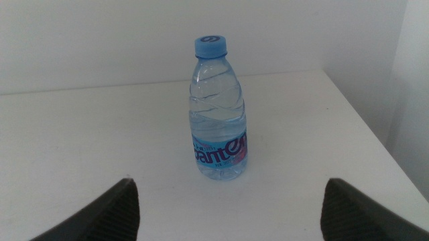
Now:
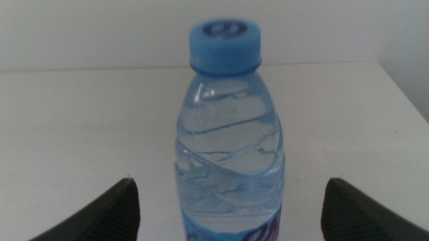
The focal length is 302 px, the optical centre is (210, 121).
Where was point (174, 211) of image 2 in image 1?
[186, 156]
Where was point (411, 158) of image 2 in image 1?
[334, 122]
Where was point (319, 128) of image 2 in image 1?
[277, 110]
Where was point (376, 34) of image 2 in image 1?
[318, 49]
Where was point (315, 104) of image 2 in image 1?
[276, 96]
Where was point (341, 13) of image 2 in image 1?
[291, 36]
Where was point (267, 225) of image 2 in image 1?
[238, 139]
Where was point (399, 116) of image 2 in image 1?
[331, 100]
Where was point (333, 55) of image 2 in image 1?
[290, 66]
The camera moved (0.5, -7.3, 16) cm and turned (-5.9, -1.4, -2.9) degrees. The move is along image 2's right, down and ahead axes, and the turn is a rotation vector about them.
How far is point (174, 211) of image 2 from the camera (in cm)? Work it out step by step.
In image 1: (186, 156)
Lens distortion: small
With the camera's turn undone = (186, 156) rotated by (5.9, 1.4, 2.9) degrees = (193, 124)
Shift in y = 124 - 211 = -87 px
Pixels from centre = 124 - 121 = 3 px
Depth = (focal length * move down - pixels from centre * move ahead) / shift = (302 * (-7.3) - 3 * 16) / (-87) = (-2204.6 - 48) / (-87) = -2252.6 / (-87) = 25.9 cm
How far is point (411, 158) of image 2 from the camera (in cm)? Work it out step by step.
In image 1: (334, 122)
Lens distortion: small
With the camera's turn undone = (334, 122) rotated by (5.9, 1.4, 2.9) degrees = (344, 97)
Shift in x = 344 - 411 = -67 px
Pixels from centre = 344 - 210 = 134 px
Depth = (focal length * move right - pixels from centre * move ahead) / shift = (302 * 0.5 - 134 * 16) / (-67) = (151 - 2144) / (-67) = -1993 / (-67) = 29.7 cm
